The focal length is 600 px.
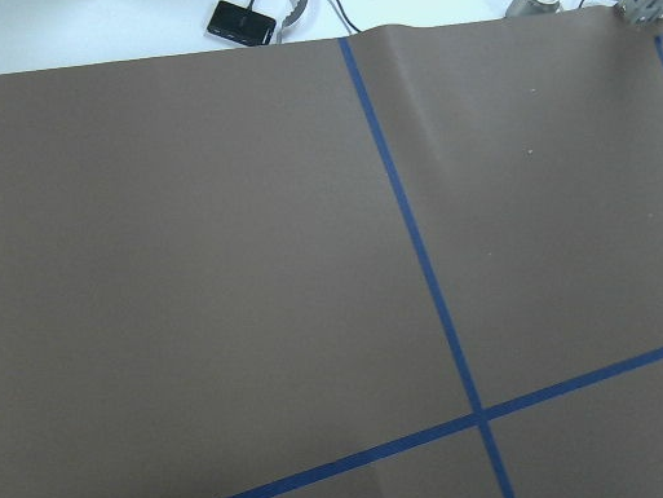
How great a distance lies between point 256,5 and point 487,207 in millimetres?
388

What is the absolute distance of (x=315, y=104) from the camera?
590 millimetres

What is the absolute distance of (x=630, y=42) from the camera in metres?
0.72

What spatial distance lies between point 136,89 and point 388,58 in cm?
25.5

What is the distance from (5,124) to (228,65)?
0.20m

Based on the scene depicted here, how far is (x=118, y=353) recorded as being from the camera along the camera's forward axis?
465mm

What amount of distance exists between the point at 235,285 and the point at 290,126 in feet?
0.55

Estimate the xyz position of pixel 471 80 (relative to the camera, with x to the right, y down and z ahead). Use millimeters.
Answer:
(150, -180, 645)

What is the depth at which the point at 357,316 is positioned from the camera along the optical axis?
0.52 metres

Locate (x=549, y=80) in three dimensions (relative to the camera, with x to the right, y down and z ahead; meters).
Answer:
(0.244, -0.188, 0.671)

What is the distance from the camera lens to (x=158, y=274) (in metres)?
0.49

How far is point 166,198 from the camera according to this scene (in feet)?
1.71

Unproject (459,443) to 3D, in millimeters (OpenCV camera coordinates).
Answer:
(107, 162, 498)

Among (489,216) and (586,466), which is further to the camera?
(489,216)

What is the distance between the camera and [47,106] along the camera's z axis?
0.53m

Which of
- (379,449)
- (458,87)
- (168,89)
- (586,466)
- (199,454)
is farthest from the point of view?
(458,87)

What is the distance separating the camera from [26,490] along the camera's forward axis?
1.371ft

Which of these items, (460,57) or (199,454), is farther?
(460,57)

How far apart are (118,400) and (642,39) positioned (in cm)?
71.1

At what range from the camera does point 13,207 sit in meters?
0.49

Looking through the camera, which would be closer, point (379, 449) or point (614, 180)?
point (379, 449)

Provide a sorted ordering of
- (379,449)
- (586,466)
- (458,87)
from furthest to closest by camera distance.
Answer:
(458,87) → (586,466) → (379,449)

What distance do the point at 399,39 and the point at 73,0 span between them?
375mm
